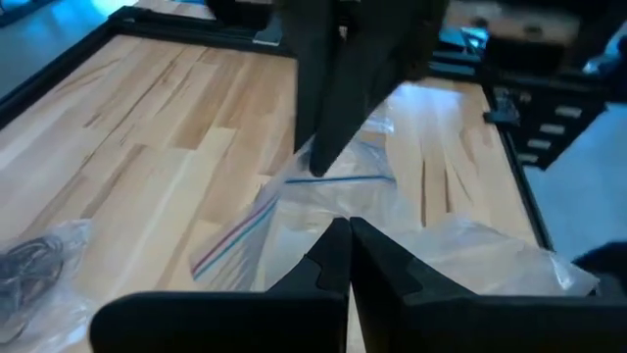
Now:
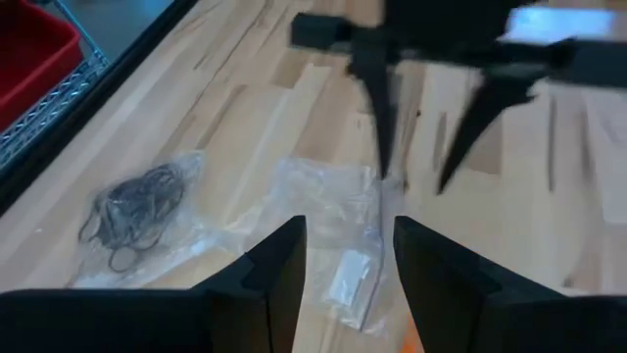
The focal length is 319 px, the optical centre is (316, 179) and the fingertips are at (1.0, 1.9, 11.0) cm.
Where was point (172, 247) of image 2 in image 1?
[42, 337]
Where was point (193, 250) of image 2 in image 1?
[70, 339]
